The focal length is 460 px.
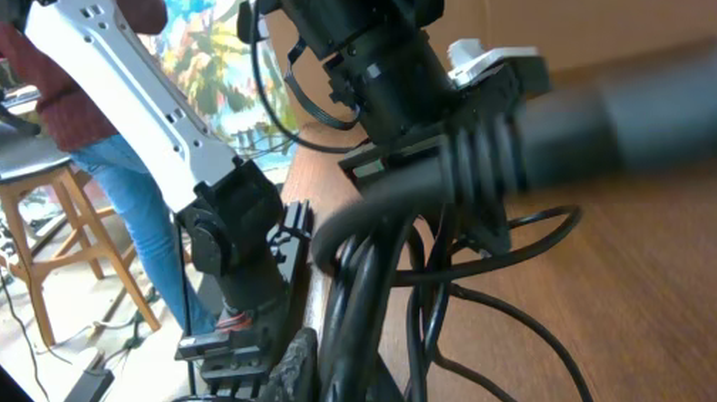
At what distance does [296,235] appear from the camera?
568mm

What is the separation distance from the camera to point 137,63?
1.184 feet

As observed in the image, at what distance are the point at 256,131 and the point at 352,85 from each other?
8.120 ft

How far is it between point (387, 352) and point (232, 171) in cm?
21.5

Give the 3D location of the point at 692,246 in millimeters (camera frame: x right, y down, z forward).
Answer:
(317, 43, 451)

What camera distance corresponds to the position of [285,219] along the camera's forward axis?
62.2 centimetres

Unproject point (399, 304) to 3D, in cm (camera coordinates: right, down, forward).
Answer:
(4.0, 10.4, 47.1)

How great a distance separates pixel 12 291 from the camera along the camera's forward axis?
7.073 feet

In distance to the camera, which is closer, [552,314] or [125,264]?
[552,314]

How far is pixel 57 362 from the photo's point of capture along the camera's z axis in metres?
1.734

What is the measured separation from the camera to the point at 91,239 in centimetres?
203.7

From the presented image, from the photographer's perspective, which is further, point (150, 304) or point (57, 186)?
point (150, 304)

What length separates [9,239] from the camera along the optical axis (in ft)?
6.662

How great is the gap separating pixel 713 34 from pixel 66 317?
2.366m

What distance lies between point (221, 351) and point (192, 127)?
20.4 cm

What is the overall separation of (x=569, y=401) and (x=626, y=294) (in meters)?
0.126

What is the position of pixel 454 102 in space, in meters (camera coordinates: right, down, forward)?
(0.050, -0.052, 0.244)

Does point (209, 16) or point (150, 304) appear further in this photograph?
point (209, 16)

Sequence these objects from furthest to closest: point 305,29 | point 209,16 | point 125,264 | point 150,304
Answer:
point 209,16 > point 150,304 > point 125,264 > point 305,29

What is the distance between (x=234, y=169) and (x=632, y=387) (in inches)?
13.94

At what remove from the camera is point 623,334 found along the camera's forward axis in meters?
0.387

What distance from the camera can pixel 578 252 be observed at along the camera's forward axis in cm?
47.8

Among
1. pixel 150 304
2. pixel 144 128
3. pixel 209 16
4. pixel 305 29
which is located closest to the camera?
pixel 305 29
